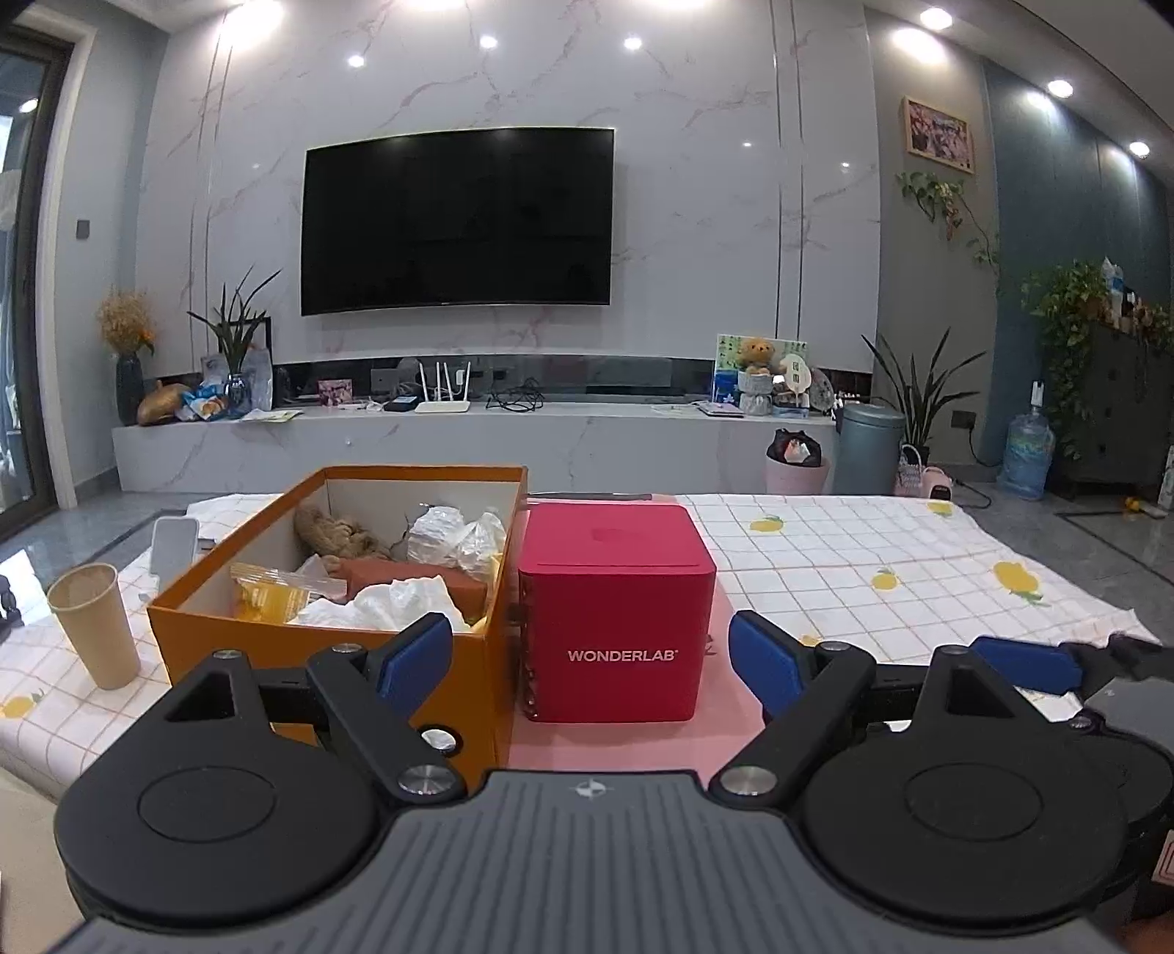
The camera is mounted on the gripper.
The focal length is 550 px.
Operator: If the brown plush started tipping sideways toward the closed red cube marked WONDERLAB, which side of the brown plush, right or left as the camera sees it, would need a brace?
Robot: right
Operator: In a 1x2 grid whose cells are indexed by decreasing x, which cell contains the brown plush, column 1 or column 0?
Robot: column 1
